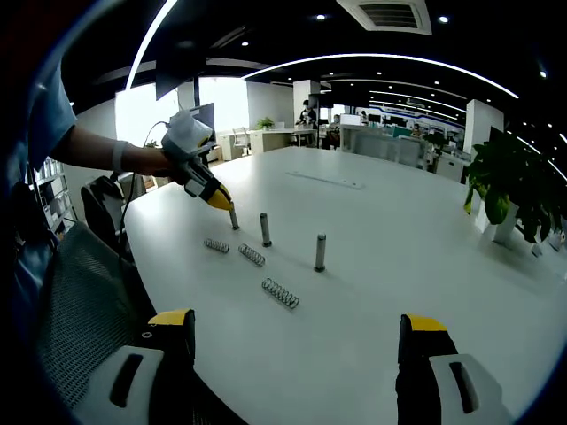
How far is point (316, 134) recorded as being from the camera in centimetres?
393.1

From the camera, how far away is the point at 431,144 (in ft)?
7.045

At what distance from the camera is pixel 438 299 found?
192 mm

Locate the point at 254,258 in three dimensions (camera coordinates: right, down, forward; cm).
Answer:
(-5.7, 5.1, 28.3)

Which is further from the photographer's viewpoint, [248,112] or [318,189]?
[248,112]

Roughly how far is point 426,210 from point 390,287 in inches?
13.17

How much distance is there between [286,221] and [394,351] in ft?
1.000

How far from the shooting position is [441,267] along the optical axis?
0.243 meters

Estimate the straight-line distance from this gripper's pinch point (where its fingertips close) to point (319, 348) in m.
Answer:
0.080

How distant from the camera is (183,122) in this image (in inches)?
8.78

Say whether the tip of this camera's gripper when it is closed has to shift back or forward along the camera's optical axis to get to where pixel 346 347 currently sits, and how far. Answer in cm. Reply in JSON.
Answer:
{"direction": "forward", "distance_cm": 3.7}

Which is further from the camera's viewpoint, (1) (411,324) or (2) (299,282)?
(2) (299,282)

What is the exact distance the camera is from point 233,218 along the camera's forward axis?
0.353 meters

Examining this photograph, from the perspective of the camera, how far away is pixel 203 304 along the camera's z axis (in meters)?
0.212

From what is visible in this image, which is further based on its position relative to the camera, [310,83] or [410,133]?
[310,83]

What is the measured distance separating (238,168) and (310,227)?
58.1 centimetres

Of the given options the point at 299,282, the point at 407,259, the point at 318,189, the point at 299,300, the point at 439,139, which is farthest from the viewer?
the point at 439,139

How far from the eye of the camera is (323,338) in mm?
174

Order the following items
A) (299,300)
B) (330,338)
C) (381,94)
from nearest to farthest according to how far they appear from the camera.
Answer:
(330,338) → (299,300) → (381,94)

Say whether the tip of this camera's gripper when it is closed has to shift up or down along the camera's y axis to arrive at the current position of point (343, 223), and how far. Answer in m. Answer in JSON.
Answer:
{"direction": "up", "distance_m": 0.067}

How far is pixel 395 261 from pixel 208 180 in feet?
1.170

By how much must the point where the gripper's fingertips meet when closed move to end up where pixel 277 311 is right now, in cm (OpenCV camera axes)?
(-2.0, 4.0, 8.3)

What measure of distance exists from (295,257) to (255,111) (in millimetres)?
5418

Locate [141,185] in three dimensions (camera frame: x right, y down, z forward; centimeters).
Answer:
(-177.1, -48.1, 166.0)

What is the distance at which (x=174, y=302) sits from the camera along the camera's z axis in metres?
0.209

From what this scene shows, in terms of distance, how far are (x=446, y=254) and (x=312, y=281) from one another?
27.0cm

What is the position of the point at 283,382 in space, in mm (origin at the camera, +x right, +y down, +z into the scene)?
(-7, 147, 133)
